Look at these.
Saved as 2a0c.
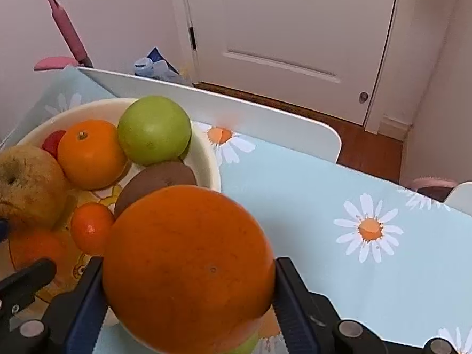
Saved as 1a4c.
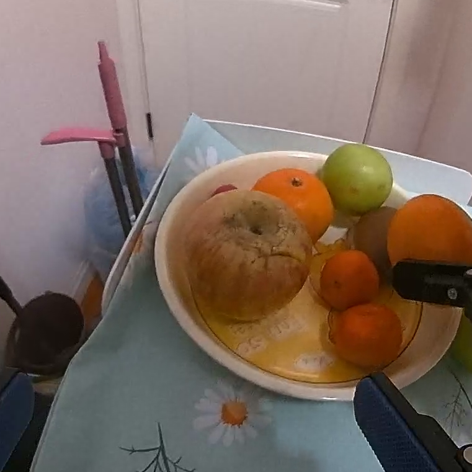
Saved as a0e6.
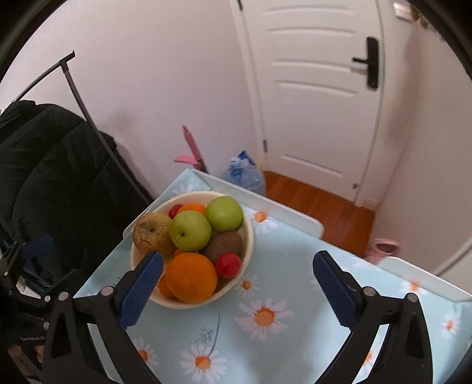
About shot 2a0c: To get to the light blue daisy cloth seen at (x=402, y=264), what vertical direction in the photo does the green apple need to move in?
Down
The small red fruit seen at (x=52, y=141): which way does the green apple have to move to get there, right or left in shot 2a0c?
Left
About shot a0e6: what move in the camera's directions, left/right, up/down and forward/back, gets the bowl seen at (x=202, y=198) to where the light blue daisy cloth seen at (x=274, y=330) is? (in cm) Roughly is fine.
11 centimetres to the right; 16 centimetres down; 14 centimetres back
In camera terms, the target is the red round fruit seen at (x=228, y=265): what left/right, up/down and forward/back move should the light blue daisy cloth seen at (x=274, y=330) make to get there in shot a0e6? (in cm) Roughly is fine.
5 centimetres to the left; 9 centimetres up; 2 centimetres forward
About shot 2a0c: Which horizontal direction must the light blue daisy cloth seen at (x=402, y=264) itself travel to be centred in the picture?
Left
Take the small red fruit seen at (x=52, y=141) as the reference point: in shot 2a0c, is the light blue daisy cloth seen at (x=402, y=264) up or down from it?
Down
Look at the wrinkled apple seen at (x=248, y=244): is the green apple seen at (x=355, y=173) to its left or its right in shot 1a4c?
Right
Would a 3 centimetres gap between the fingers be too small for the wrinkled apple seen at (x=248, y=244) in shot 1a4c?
Yep
